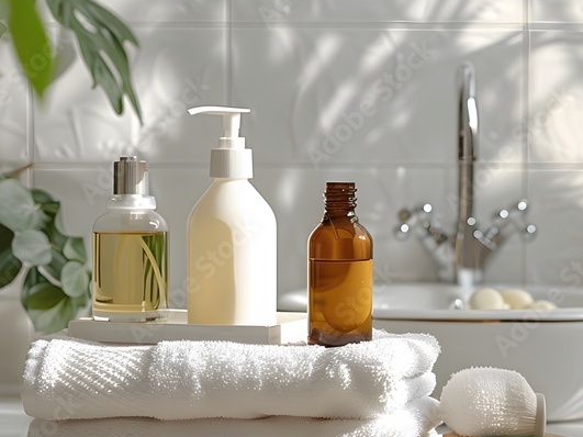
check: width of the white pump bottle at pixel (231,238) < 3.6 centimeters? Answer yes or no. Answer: no
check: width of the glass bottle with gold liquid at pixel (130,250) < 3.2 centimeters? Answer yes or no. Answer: no
